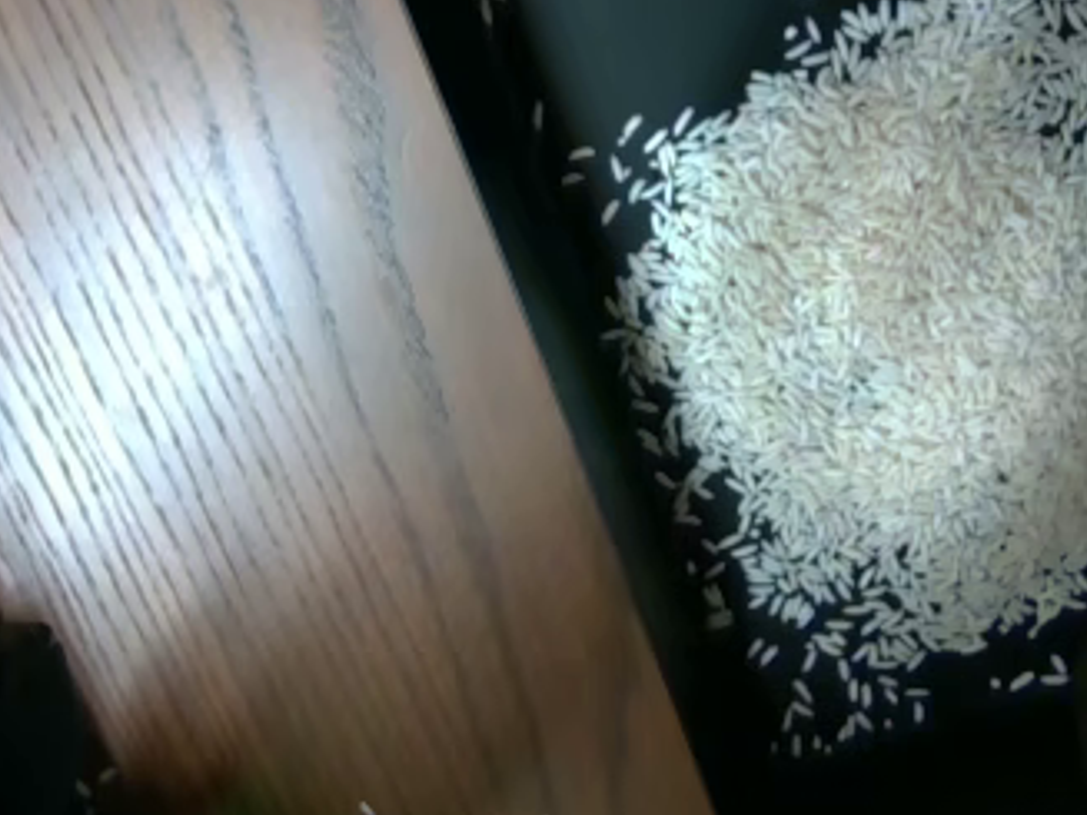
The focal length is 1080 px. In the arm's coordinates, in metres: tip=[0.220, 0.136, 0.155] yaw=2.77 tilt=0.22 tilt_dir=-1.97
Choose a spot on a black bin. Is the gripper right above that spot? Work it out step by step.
Black bin: pixel (533, 194)
Spot straight below the gripper: (562, 275)
Offset right in the picture ≈ -0.006 m
Offset up in the picture ≈ 0.019 m
Picture right, in the arm's axes = (cos(yaw), sin(yaw)) = (cos(2.77), sin(2.77)) = (-0.932, 0.363)
Picture up, in the arm's axes = (-sin(yaw), cos(yaw)) = (-0.363, -0.932)
Move = offset right * picture right + offset up * picture up = -0.006 * (-0.932, 0.363) + 0.019 * (-0.363, -0.932) = (-0.001, -0.020) m
New position = tip + move = (0.220, 0.136) + (-0.001, -0.020) = (0.219, 0.116) m
Distance to move = sqrt((-0.001)^2 + (-0.020)^2) = 0.02002 m
Lined up (within 0.02 m)? 0.02002 >= 0.02, so no
